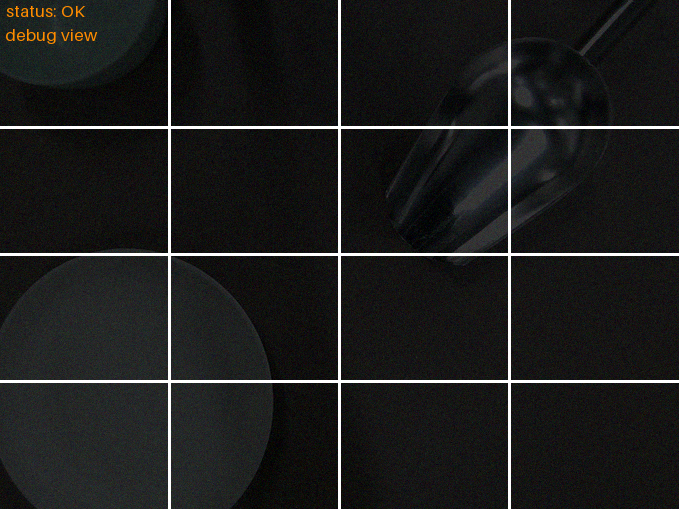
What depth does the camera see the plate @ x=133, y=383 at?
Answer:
The plate @ x=133, y=383 sits about 349 mm away.
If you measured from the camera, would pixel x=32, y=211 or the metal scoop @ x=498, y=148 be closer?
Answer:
Pretty sure it's the metal scoop @ x=498, y=148.
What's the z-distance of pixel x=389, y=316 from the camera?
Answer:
Depth: 335 mm.
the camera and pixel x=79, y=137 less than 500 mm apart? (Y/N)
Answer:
Y
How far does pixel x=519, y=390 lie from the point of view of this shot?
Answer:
I'd estimate 328 mm.
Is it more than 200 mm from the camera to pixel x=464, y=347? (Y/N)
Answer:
Y
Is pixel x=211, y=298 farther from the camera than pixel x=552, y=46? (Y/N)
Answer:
Y
